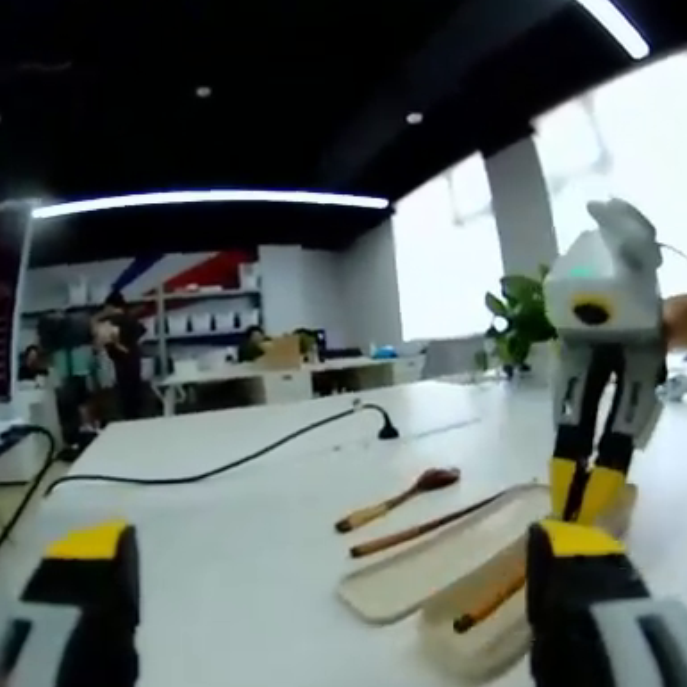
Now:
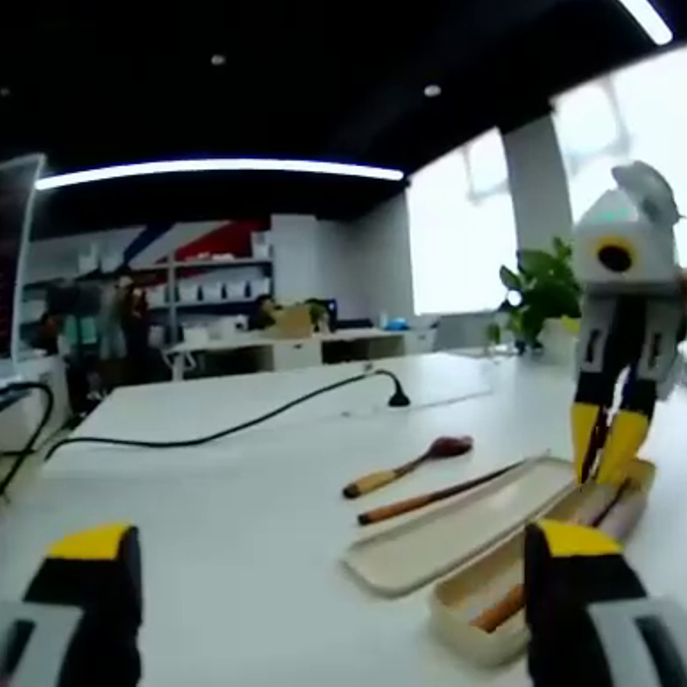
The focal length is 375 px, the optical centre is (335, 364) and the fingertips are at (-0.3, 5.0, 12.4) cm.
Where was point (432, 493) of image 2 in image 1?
[421, 524]
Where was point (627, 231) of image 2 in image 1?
[603, 287]
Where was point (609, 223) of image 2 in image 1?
[585, 280]
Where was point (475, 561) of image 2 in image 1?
[463, 586]
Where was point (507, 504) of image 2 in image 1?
[495, 530]
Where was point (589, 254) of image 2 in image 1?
[566, 309]
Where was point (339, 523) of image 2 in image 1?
[332, 556]
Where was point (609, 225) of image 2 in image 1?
[585, 282]
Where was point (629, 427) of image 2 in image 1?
[605, 480]
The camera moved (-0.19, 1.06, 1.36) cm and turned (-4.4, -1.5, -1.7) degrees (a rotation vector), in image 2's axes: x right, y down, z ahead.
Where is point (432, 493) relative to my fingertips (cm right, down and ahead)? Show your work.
In image 1: (421, 524)
Lens distortion: too large to triangulate
Estimated depth ≈ 28.7 cm
Right of the camera ≈ 7.9 cm
Down from the camera ≈ 10.5 cm
From the fingertips = (right, down, depth) − fingertips = (7.9, 10.5, 28.7) − (-0.3, 5.0, 12.4) = (8.2, 5.5, 16.3) cm
Is that point where the fingertips would close? no
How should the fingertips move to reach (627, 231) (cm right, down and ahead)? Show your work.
In image 1: (603, 287)
Lens distortion: too large to triangulate
Estimated depth ≈ 15.2 cm
Right of the camera ≈ 16.3 cm
Down from the camera ≈ -7.5 cm
From the fingertips = (right, down, depth) − fingertips = (16.3, -7.5, 15.2) − (-0.3, 5.0, 12.4) = (16.6, -12.5, 2.8) cm
Is that point where the fingertips would close? no
